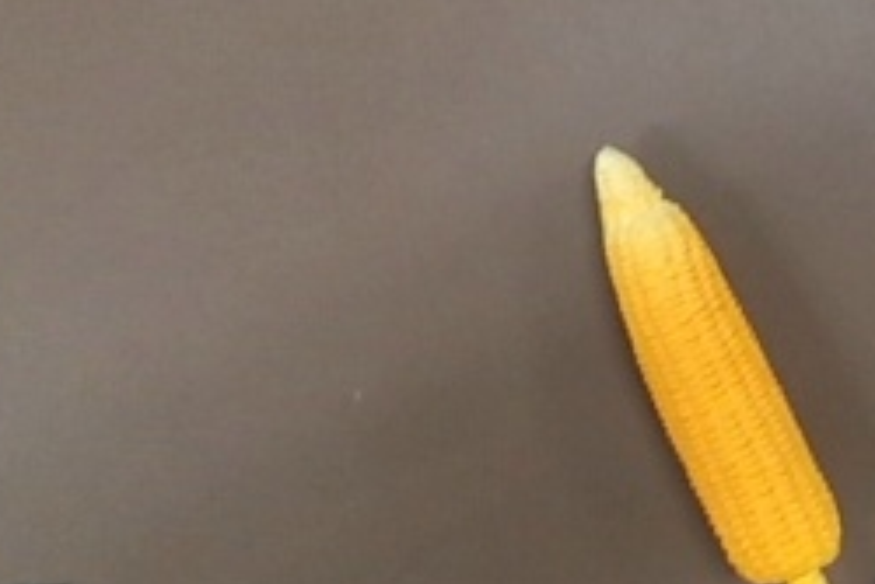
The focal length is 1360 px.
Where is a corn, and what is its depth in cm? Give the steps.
Pixel: (722, 386)
Endpoints: (660, 423), (771, 370)
Size in the image = √((771 - 660)² + (423 - 370)²) = 123 px
Actual size ≈ 4.7 cm
Distance = focal length · actual size / size in the image = 1360 · 4.7 / 123 = 52.0 cm
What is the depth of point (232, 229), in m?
0.573
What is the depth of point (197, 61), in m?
0.572
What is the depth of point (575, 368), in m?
0.562
